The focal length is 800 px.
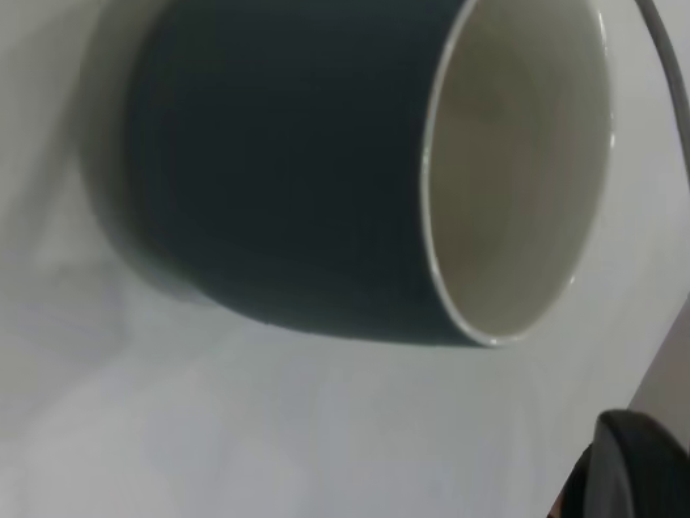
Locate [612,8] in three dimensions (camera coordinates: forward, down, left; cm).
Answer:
(39.6, -12.2, -13.0)

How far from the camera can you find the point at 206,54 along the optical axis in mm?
173

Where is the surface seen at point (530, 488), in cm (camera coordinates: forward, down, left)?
(40.9, 11.8, -9.6)

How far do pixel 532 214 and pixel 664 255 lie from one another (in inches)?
13.76

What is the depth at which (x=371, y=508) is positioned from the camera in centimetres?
30.3

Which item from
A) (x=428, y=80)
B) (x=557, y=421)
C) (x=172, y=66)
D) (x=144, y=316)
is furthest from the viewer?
(x=557, y=421)

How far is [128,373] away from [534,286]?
0.11 metres

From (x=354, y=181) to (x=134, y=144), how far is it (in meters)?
0.07

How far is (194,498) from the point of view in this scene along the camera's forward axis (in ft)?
0.77

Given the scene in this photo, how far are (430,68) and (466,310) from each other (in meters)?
0.06

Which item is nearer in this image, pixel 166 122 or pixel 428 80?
pixel 428 80

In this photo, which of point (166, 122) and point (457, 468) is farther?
point (457, 468)

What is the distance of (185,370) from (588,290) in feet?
0.88

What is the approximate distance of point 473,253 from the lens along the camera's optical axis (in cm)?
20.5

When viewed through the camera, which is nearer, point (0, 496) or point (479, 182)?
point (0, 496)

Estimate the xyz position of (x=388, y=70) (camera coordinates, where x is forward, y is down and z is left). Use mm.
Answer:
(142, -33, -8)

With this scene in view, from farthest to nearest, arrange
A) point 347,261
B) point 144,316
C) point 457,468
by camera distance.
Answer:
1. point 457,468
2. point 144,316
3. point 347,261

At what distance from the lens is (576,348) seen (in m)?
0.43

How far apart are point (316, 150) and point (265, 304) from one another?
4.9 cm

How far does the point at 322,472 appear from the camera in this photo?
27.8 cm

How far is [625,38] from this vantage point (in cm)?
41.6

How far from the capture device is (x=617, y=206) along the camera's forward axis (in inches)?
17.36

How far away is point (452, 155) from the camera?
0.22 meters
